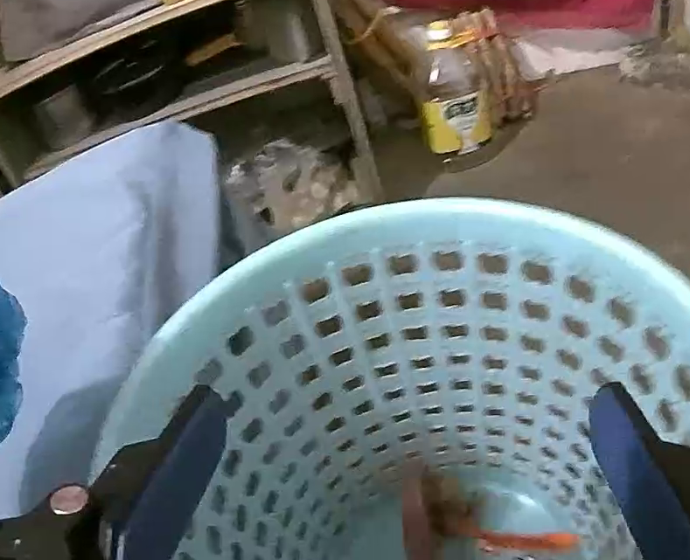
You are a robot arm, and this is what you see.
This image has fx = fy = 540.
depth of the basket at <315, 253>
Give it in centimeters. 26.9
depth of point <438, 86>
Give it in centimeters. 111.7
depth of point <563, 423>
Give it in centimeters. 29.2
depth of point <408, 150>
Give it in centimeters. 130.8
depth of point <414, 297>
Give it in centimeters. 29.4
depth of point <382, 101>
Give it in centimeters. 128.7
